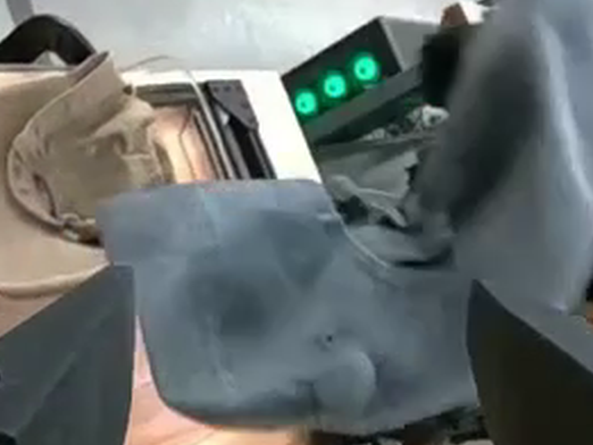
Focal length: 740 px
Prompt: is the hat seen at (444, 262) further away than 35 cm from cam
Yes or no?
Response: No.

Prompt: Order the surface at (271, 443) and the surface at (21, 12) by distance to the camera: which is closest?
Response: The surface at (271, 443).

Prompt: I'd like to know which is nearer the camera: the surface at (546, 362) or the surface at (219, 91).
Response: The surface at (546, 362).

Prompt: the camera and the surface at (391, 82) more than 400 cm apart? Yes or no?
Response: No.

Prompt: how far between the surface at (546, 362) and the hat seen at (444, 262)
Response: 14.2 cm.

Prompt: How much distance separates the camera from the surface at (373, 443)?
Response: 76.1 cm.

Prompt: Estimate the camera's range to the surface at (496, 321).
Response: 10.0 cm.

